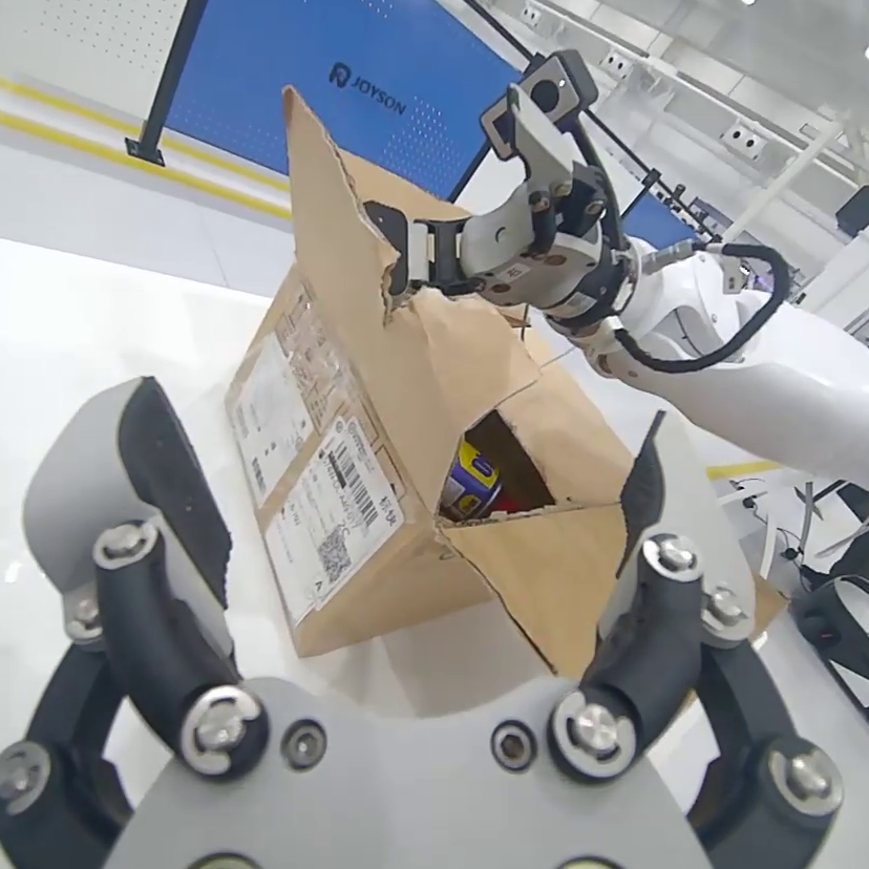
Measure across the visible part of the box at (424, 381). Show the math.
Actual size ≈ 33.1 cm
Endpoints: (241, 368), (584, 393)
Apparent size = √((584 − 241)² + (393 − 368)²) = 344 px
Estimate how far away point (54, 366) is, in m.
0.377
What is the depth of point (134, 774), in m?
0.240
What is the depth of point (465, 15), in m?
2.184
